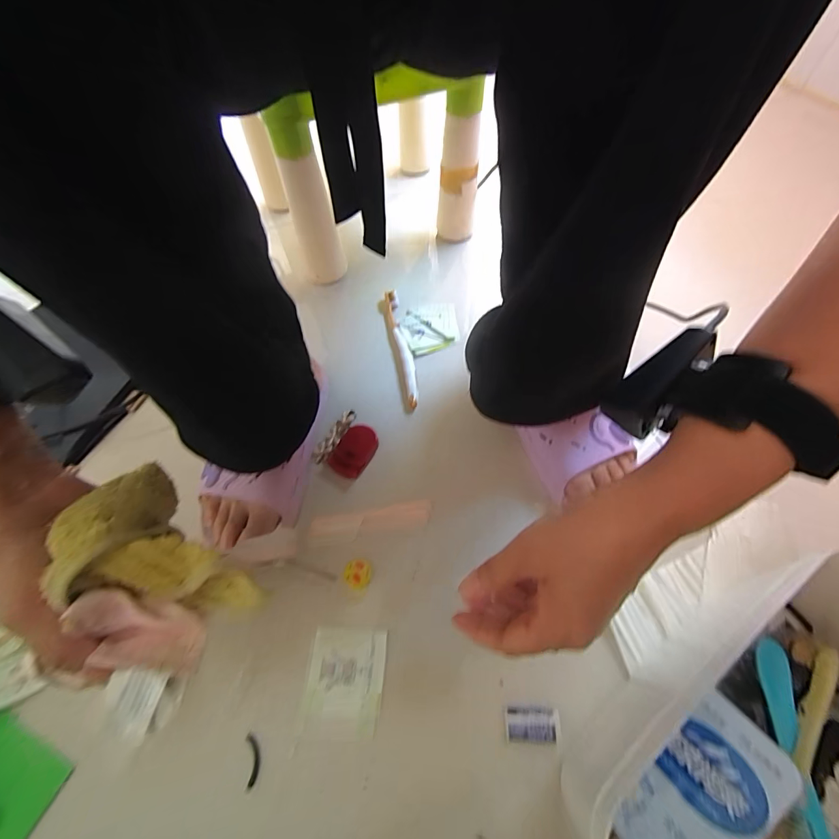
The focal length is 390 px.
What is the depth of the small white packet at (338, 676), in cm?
30.6
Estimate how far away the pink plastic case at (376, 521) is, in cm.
37.0
